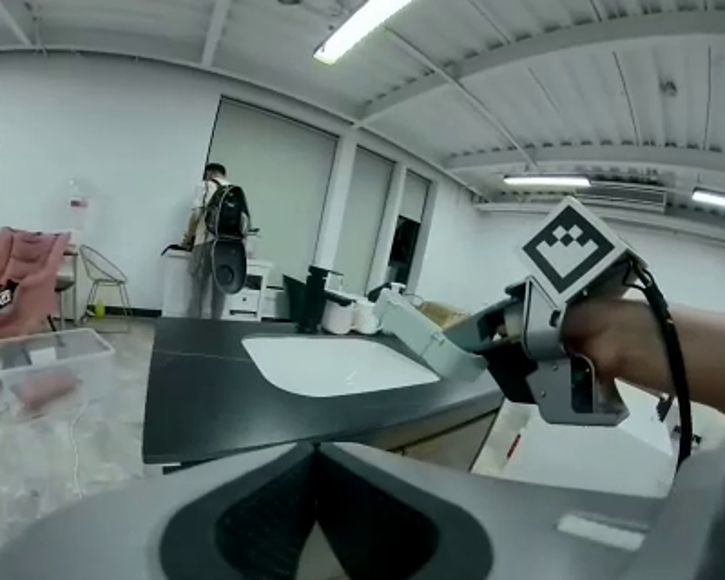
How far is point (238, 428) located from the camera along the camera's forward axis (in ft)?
0.896

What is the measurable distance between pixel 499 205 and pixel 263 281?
4.487m

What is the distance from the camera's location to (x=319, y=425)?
0.332 meters

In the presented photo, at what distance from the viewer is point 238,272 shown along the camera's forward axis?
2014mm

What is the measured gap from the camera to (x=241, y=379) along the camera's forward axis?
0.388 m

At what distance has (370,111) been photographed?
3.097 metres

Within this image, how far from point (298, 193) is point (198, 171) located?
1226 mm

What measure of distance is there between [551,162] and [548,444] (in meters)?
3.285

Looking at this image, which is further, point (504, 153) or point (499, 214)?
point (499, 214)

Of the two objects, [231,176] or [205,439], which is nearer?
[205,439]

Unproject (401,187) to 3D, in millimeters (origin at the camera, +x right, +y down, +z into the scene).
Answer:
(611, -1549, 4103)

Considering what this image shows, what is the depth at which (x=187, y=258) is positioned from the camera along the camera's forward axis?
2118 mm

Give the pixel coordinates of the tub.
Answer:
[430, 336]

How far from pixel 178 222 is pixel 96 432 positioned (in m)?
2.241

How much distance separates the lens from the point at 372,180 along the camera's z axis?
395.0 cm

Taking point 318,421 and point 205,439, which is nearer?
point 205,439

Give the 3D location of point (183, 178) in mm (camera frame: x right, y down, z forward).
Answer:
(-1804, -1212, 2390)

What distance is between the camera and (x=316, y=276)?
74.0cm
